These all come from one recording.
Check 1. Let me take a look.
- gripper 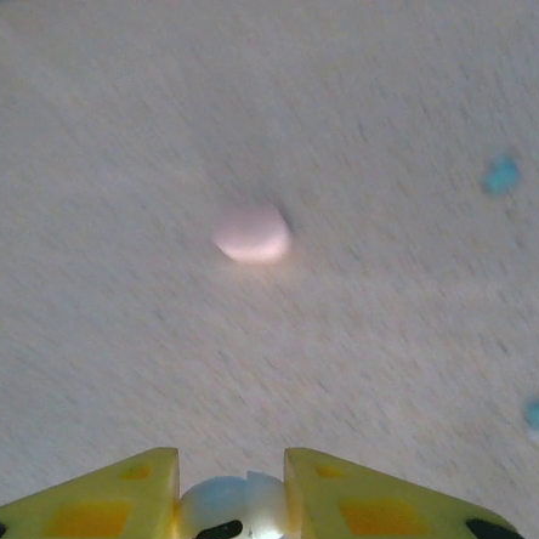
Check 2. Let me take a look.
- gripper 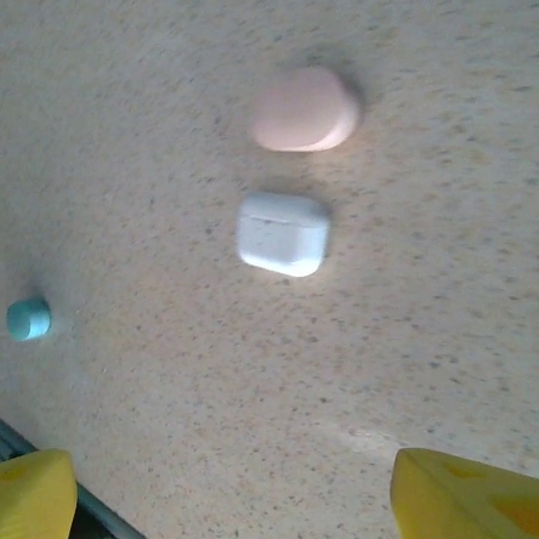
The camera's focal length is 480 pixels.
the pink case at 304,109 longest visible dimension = 6 cm.
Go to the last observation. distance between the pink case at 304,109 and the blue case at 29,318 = 36 cm.
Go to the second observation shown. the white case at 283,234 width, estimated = 5 cm.
